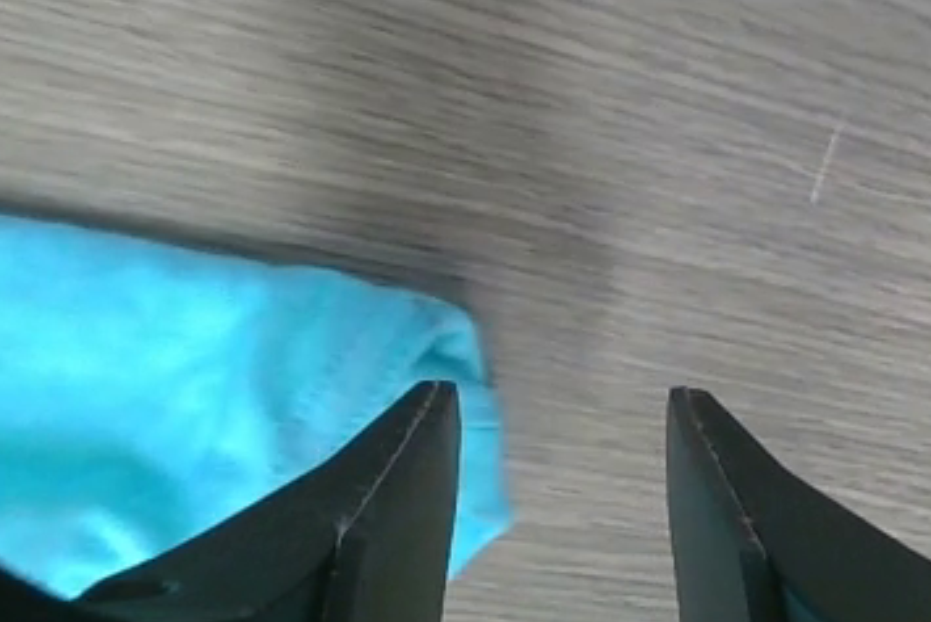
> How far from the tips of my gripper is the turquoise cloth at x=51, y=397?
Approximately 8.2 cm
